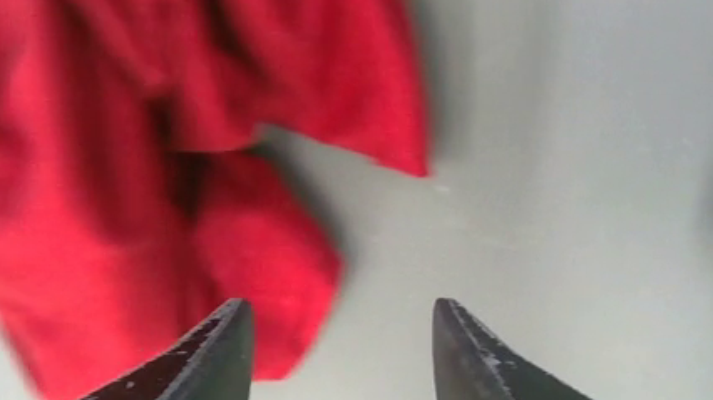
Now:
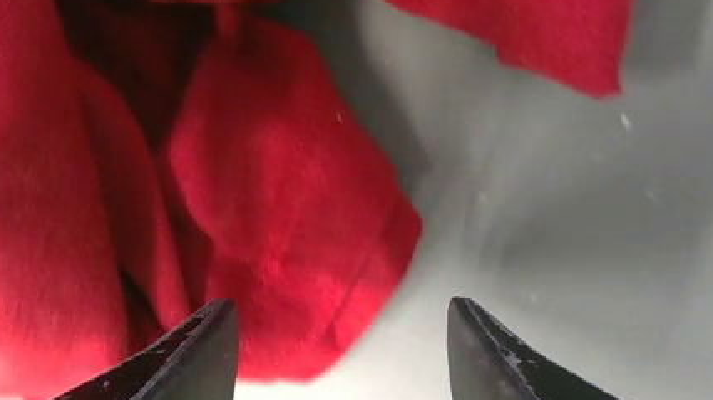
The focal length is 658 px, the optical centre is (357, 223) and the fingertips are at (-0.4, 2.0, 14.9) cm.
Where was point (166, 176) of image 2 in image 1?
[193, 249]
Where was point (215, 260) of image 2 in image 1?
[221, 298]
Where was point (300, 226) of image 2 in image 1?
[272, 271]
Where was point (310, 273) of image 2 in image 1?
[280, 300]
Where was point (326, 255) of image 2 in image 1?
[289, 287]
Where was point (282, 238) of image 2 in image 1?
[261, 280]
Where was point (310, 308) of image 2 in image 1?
[282, 323]
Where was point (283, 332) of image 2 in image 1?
[265, 342]
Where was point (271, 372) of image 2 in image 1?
[258, 374]
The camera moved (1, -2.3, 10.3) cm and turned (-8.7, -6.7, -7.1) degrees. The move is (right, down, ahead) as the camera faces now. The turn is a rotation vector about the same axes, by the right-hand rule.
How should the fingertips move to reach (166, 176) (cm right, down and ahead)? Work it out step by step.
Same point in image 1: (193, 249)
Lens distortion: small
With the camera's turn undone = (193, 249) rotated by (8.7, 6.7, 7.1) degrees = (276, 134)
Shift in x = 276 - 166 = 110 px
Pixels from centre = 276 - 357 = -81 px
Depth = (focal length · move right - pixels from centre · move ahead) / shift = (658 · 1 - (-81) · 10.3) / 110 = (658 - (-834.3)) / 110 = 1492.3 / 110 = 13.6 cm
Right of the camera = (x - centre x) · depth / focal length = (166 - 357) · 13.6 / 658 = -3.9 cm
Down from the camera = (y - centre y) · depth / focal length = (176 - 223) · 13.6 / 658 = -1.0 cm
Offset = (right, down, depth) - fingertips = (-3.9, -1.0, 13.6) - (-0.4, 2.0, 14.9) = (-3.5, -3.0, -1.3) cm
Would the fingertips close on that exact spot? no
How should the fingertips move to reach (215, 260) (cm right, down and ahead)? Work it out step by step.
Same point in image 1: (221, 298)
Lens distortion: small
With the camera's turn undone = (221, 298) rotated by (8.7, 6.7, 7.1) degrees = (298, 185)
Shift in x = 298 - 215 = 83 px
Pixels from centre = 298 - 357 = -59 px
Depth = (focal length · move right - pixels from centre · move ahead) / shift = (658 · 1 - (-59) · 10.3) / 83 = (658 - (-607.7)) / 83 = 1265.7 / 83 = 15.2 cm
Right of the camera = (x - centre x) · depth / focal length = (215 - 357) · 15.2 / 658 = -3.3 cm
Down from the camera = (y - centre y) · depth / focal length = (260 - 223) · 15.2 / 658 = 0.9 cm
Offset = (right, down, depth) - fingertips = (-3.3, 0.9, 15.2) - (-0.4, 2.0, 14.9) = (-2.9, -1.1, 0.3) cm
Would the fingertips close on that exact spot? maybe
